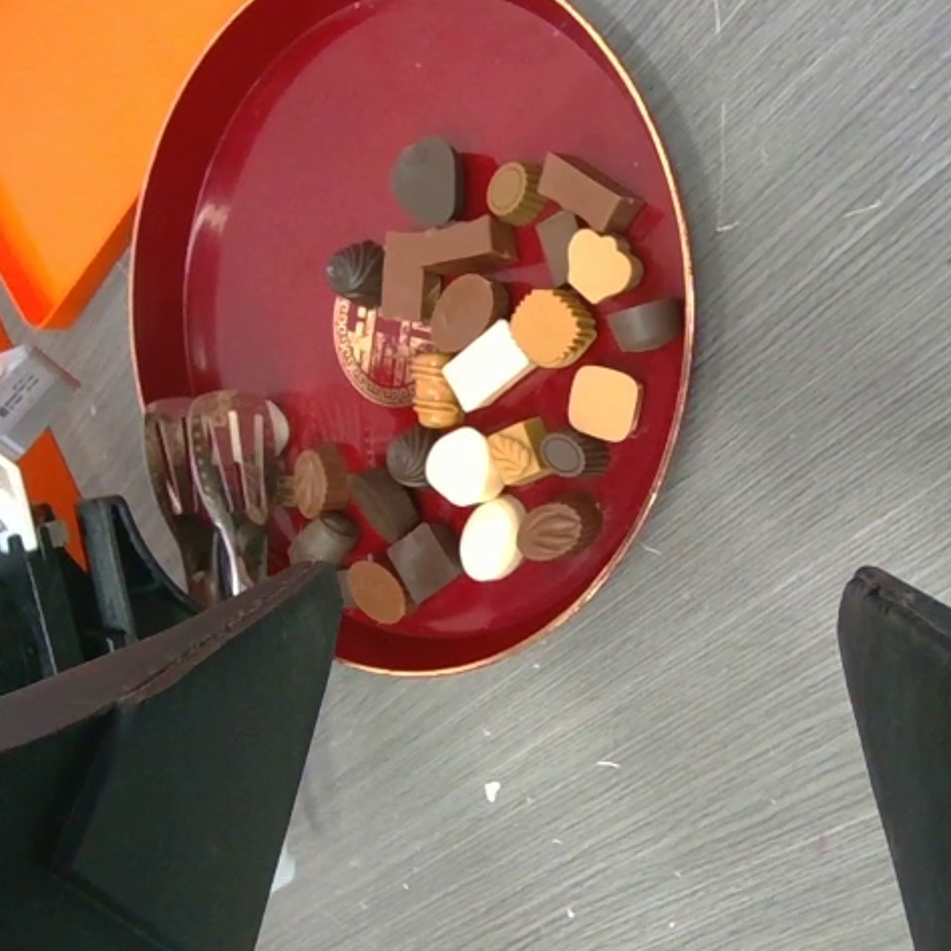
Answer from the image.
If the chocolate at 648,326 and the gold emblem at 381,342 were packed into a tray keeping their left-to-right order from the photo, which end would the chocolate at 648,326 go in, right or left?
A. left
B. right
B
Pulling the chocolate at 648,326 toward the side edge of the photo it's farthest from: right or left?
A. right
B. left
B
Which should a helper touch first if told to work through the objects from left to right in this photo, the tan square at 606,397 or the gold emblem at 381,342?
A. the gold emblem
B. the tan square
A
